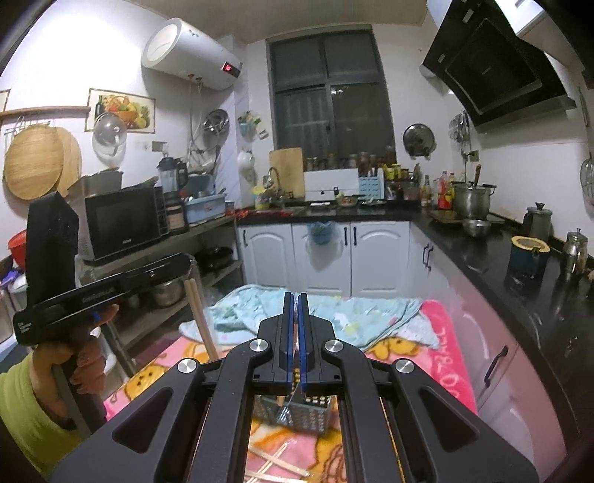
closer to camera (the spot at pixel (316, 411) vs the spot at pixel (321, 377)):
The spot at pixel (321, 377)
the spot at pixel (361, 55) distance from viewpoint:
1616 millimeters
viewer distance to the spot at pixel (261, 70):
1817 millimeters
viewer distance to the spot at pixel (140, 334):
822 millimeters
depth reading for the spot at pixel (375, 301):
724 millimeters
the spot at pixel (234, 66) z-depth:
1436 millimeters
